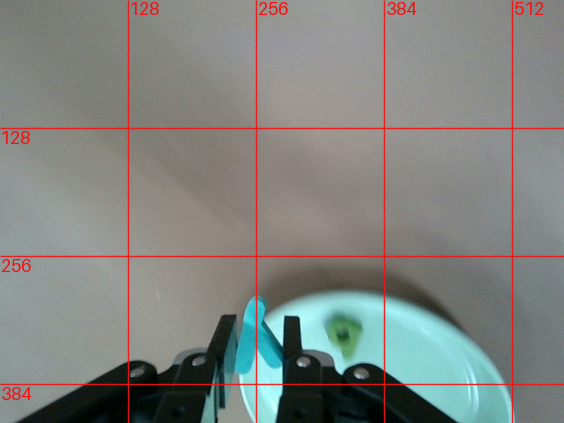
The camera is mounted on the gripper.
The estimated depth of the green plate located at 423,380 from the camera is 25 cm.
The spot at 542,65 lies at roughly 17 cm from the camera.
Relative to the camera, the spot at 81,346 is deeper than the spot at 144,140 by 11 cm.
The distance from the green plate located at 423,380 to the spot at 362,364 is 18 cm.
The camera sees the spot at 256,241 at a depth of 26 cm.
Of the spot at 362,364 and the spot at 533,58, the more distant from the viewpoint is the spot at 533,58.
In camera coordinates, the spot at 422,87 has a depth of 19 cm.
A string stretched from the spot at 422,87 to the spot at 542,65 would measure 6 cm.
